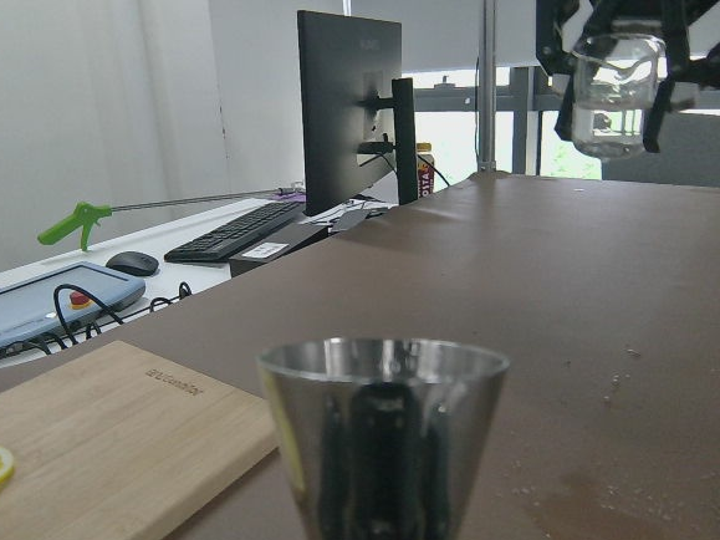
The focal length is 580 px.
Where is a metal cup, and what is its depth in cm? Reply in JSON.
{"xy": [384, 419], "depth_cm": 13.1}
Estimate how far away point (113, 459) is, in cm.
40.1
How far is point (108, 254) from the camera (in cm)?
127.1
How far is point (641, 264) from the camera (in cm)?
73.4
